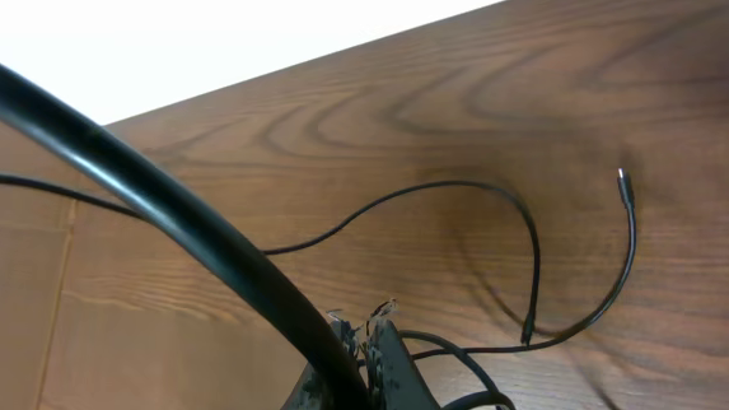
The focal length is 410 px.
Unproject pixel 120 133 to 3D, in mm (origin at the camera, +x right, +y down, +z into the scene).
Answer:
(-472, -139, 785)

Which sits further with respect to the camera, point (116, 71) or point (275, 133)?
point (116, 71)

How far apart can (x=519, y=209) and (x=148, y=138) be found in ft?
2.112

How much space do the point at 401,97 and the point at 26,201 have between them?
74.2 centimetres

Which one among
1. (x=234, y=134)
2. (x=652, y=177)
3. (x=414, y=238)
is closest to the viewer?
(x=652, y=177)

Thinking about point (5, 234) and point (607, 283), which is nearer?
point (607, 283)

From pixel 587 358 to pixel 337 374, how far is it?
1.085 ft

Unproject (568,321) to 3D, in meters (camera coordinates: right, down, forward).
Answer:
(0.167, 0.096, 0.339)

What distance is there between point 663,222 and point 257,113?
48.8 centimetres

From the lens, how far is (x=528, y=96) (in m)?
0.394

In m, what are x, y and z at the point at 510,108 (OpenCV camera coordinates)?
(0.140, -0.092, 0.400)

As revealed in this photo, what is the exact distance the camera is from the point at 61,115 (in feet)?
0.165

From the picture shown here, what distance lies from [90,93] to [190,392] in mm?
521

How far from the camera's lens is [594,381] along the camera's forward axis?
322 mm

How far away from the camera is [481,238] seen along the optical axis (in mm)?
390

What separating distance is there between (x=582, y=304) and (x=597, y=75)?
7.82 inches

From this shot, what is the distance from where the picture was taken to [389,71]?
0.482m

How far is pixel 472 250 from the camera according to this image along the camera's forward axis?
1.286ft

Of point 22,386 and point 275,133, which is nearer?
point 275,133

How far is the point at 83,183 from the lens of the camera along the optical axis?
2.703 ft

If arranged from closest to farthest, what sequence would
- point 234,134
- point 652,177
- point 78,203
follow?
point 652,177 → point 234,134 → point 78,203

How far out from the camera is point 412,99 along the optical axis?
18.03 inches

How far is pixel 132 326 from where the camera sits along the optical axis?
2.117ft
